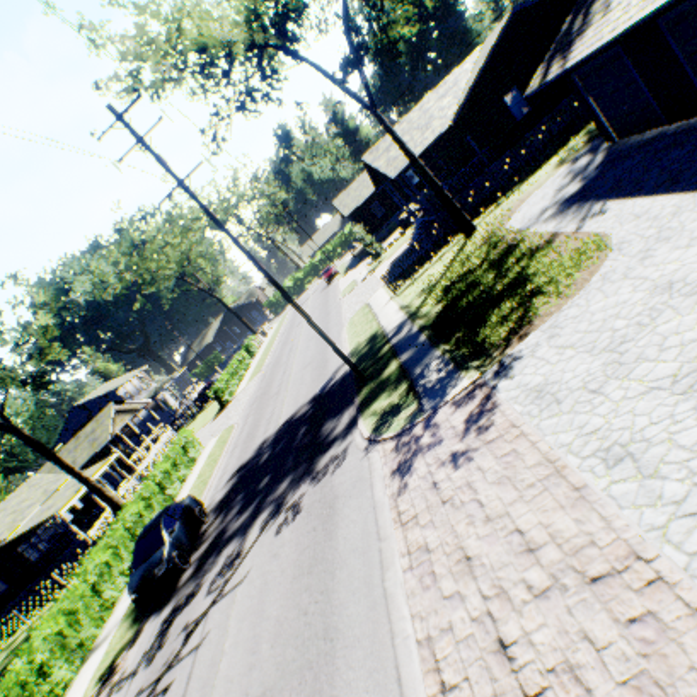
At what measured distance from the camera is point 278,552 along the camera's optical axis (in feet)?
43.6

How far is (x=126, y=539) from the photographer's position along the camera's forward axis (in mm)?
23807

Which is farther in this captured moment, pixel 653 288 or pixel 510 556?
pixel 653 288

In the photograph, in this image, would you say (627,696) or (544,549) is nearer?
(627,696)

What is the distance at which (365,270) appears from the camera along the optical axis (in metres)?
49.1

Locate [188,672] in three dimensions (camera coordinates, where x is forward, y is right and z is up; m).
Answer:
(11.72, -3.53, -7.20)

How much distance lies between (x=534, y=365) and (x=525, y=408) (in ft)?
4.83

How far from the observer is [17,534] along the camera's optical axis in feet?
120

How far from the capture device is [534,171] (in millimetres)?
28327

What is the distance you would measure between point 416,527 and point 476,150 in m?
31.4

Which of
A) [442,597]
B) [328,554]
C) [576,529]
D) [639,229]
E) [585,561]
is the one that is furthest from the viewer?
[639,229]

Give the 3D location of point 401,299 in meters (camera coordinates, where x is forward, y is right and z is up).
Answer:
(27.41, 2.70, 2.35)

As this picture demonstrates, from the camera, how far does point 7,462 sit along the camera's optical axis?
2877 inches

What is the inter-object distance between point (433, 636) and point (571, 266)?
10.1 meters

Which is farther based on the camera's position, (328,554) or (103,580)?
(103,580)

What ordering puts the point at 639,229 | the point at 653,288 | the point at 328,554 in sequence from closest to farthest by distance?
the point at 653,288
the point at 328,554
the point at 639,229

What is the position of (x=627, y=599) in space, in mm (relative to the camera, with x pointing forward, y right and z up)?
(5492, 2974, -2673)

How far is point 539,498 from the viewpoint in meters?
7.80

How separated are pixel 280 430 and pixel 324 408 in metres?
3.55

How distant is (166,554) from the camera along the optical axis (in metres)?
17.5

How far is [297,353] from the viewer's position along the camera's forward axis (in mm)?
39500

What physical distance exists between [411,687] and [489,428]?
5138 mm

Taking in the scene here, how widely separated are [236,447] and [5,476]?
65707 mm
